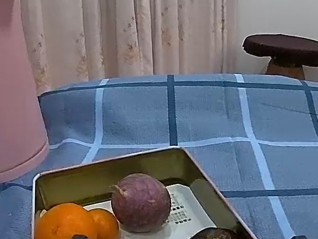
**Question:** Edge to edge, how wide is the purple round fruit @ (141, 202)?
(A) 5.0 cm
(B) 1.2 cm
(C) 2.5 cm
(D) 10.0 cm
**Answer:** (A)

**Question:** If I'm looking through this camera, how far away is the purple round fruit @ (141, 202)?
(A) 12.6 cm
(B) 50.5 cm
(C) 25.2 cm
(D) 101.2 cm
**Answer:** (C)

